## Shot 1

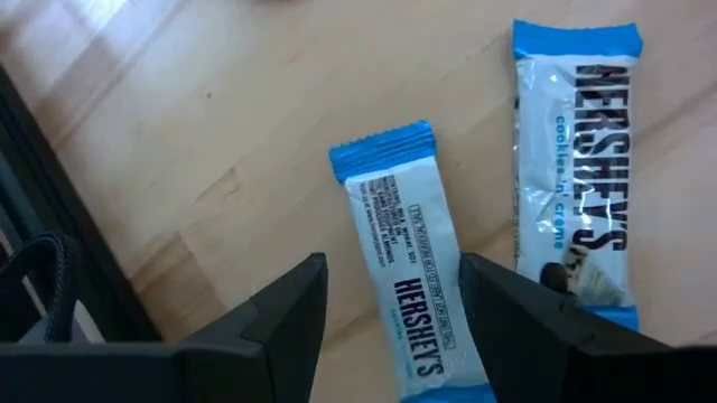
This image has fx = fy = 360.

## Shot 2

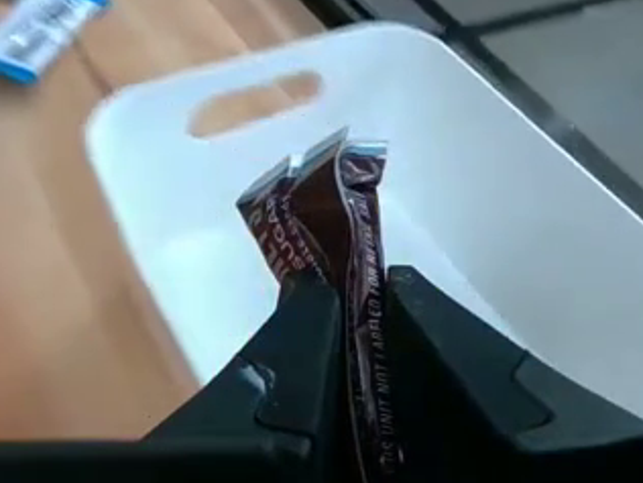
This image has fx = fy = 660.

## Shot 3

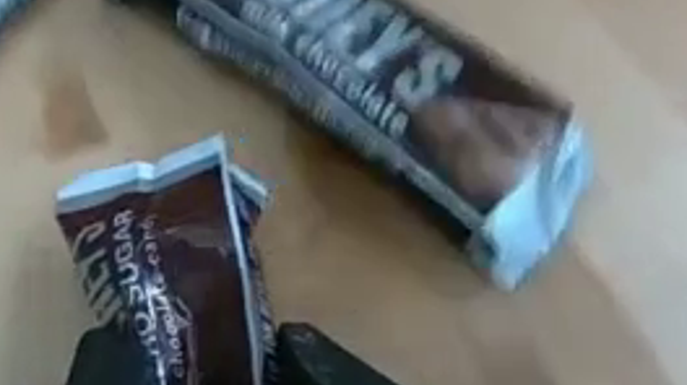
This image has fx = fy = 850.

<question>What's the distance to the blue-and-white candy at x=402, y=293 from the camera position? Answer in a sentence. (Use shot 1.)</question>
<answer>Judging by eye, the blue-and-white candy at x=402, y=293 is 11.2 cm from the camera.</answer>
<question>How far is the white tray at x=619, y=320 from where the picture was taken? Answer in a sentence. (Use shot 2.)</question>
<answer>Along the camera's viewing axis, the white tray at x=619, y=320 is 22.3 cm out.</answer>
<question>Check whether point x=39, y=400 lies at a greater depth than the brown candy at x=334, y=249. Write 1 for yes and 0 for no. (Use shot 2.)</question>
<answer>1</answer>
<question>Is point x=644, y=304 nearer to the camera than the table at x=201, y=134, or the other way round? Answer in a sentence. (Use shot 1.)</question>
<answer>Of the table at x=201, y=134 and point x=644, y=304, the camera is closer to point x=644, y=304.</answer>
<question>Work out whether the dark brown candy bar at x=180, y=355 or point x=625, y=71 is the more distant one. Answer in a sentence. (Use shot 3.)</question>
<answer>Between point x=625, y=71 and the dark brown candy bar at x=180, y=355, the one that lies farther from the camera is point x=625, y=71.</answer>
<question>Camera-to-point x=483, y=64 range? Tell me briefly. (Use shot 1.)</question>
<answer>The distance from the camera to point x=483, y=64 is 11.2 cm.</answer>
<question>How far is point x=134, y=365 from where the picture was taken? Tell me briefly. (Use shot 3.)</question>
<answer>Point x=134, y=365 has a depth from the camera of 8.9 cm.</answer>
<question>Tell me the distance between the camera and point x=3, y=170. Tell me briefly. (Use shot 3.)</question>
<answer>Looking through the camera, point x=3, y=170 is about 12.6 cm away.</answer>
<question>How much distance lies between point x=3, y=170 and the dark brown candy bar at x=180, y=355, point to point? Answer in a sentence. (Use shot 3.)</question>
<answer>The distance of point x=3, y=170 from the dark brown candy bar at x=180, y=355 is about 4.8 cm.</answer>
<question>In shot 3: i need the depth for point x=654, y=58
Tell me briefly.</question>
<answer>Point x=654, y=58 is at a depth of 16.0 cm.</answer>
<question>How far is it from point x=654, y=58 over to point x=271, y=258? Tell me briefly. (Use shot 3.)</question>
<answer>The estimated distance from point x=271, y=258 to point x=654, y=58 is 7.8 cm.</answer>
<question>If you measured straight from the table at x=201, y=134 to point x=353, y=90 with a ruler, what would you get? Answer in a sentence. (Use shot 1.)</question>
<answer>The distance from the table at x=201, y=134 to point x=353, y=90 is 6.1 cm.</answer>
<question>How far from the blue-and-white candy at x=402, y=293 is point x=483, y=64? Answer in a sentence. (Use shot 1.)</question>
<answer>The straight-line distance between point x=483, y=64 and the blue-and-white candy at x=402, y=293 is 7.5 cm.</answer>
